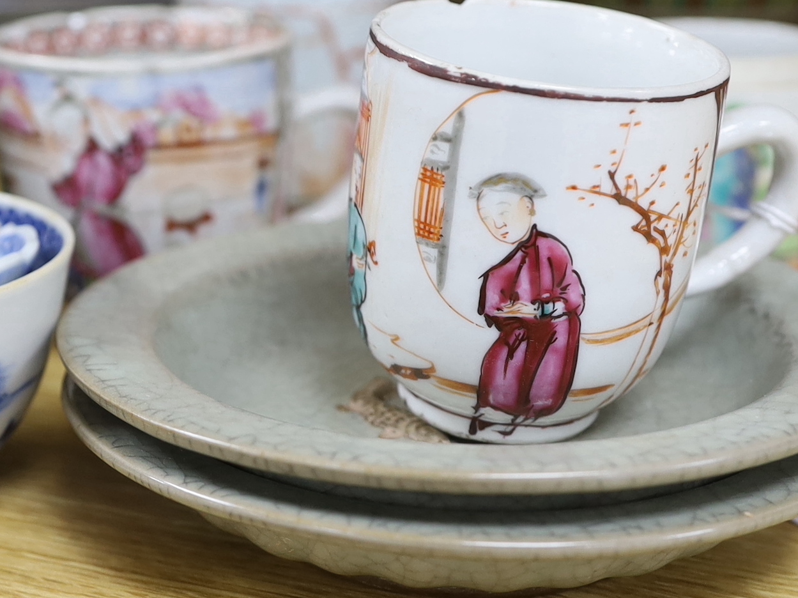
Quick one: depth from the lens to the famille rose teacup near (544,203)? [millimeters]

371 mm.

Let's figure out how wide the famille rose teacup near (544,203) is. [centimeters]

8.2 cm.

